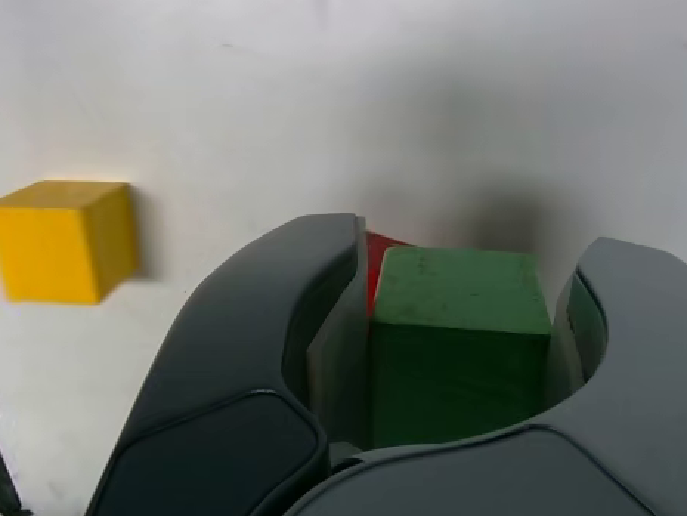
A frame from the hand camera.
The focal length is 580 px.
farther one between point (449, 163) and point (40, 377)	point (40, 377)
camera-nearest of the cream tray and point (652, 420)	not found
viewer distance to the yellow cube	226 millimeters
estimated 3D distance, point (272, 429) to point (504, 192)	192 millimeters
